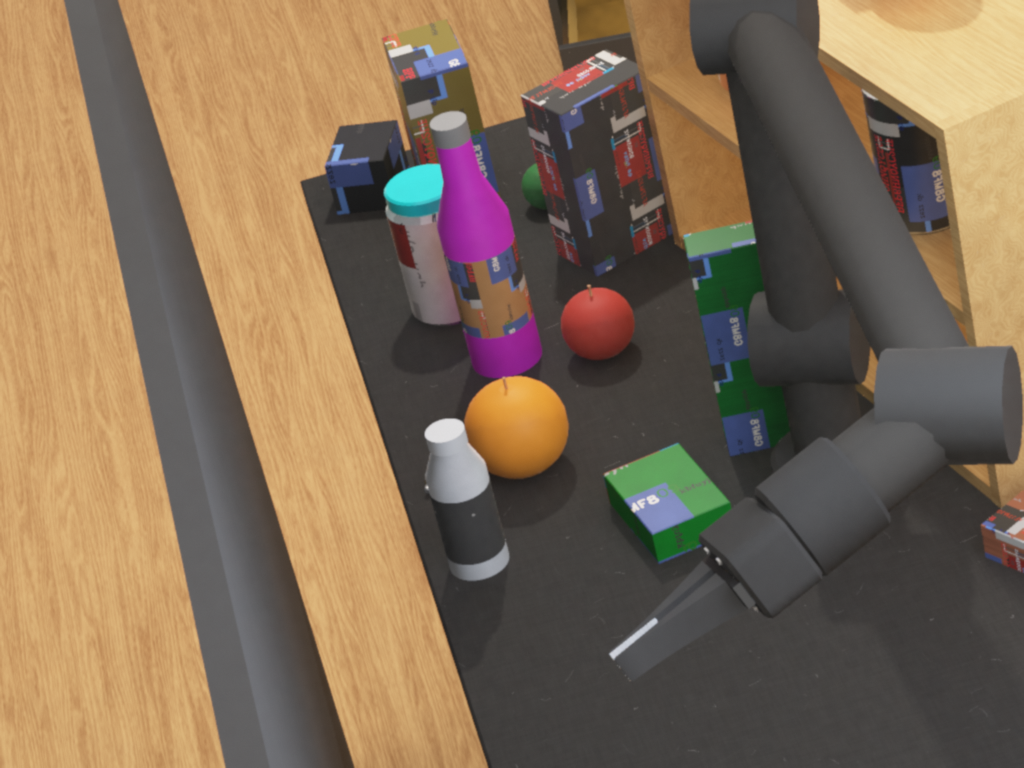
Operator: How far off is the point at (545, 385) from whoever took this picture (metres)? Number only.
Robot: 2.54
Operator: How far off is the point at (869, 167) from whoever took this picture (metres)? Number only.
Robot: 2.08
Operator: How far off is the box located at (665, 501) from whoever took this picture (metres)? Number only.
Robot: 2.44
